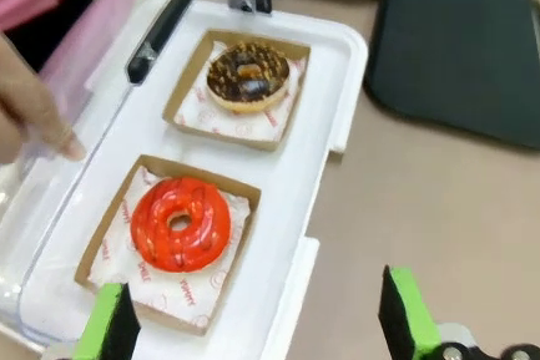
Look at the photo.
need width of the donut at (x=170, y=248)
Approximately 3.6 inches.
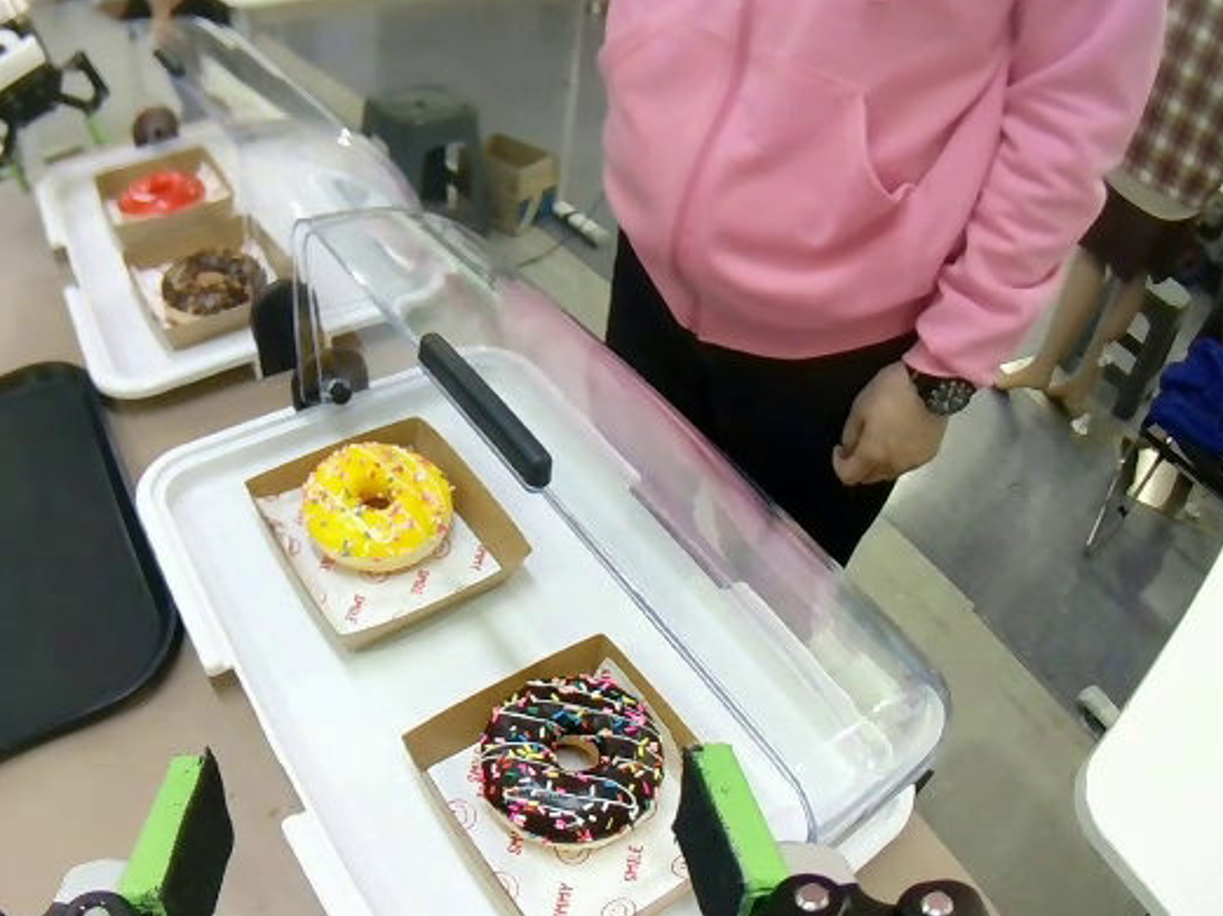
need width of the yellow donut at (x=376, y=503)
Approximately 3.6 inches.
